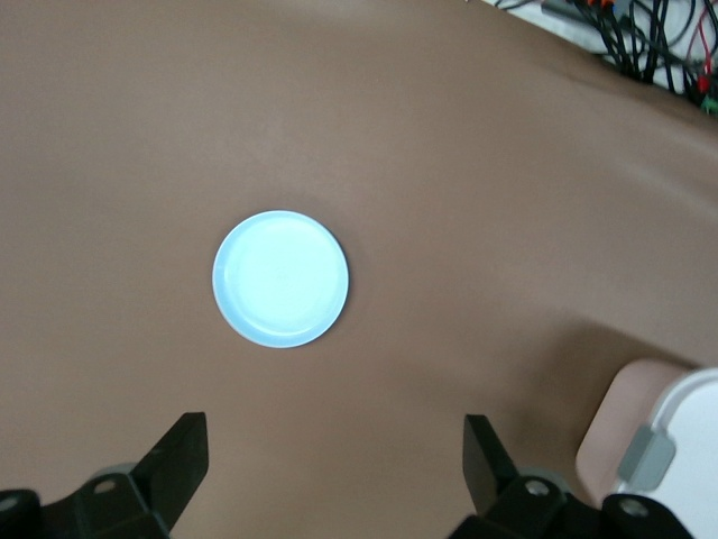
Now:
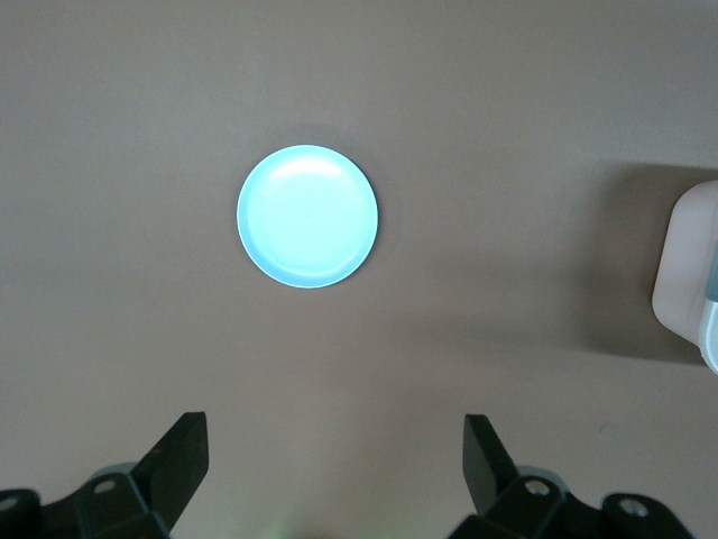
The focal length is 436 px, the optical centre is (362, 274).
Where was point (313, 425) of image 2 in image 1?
[225, 474]
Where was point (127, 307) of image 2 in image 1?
[85, 305]
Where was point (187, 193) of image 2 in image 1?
[178, 220]
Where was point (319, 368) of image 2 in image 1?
[247, 421]
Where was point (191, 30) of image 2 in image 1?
[230, 80]
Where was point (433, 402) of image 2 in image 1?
[346, 487]
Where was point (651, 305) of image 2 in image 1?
[574, 461]
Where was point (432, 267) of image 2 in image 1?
[382, 359]
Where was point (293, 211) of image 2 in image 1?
[269, 268]
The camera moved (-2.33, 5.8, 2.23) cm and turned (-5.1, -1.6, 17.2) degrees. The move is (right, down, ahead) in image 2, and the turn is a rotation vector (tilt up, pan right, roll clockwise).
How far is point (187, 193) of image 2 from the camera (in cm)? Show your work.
Match in image 1: (178, 220)
Lens distortion: small
Corrected for the turn = (178, 220) rotated by (5.1, 1.6, -17.2) degrees = (177, 237)
Parallax in y = 237 - 193 = 44 px
Pixels from centre = 237 - 274 = -37 px
Depth = (focal length * move down - pixels from centre * move ahead) / parallax = (436 * 5.8 - (-37) * 2.23) / 44 = (2528.8 - (-82.51)) / 44 = 2611.31 / 44 = 59.3 cm
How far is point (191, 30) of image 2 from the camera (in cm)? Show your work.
Match in image 1: (230, 80)
Lens distortion: small
Corrected for the turn = (230, 80) rotated by (5.1, 1.6, -17.2) degrees = (179, 83)
Parallax in y = 83 - 30 = 53 px
Pixels from centre = 83 - 274 = -191 px
Depth = (focal length * move down - pixels from centre * move ahead) / parallax = (436 * 5.8 - (-191) * 2.23) / 53 = (2528.8 - (-425.93)) / 53 = 2954.73 / 53 = 55.7 cm
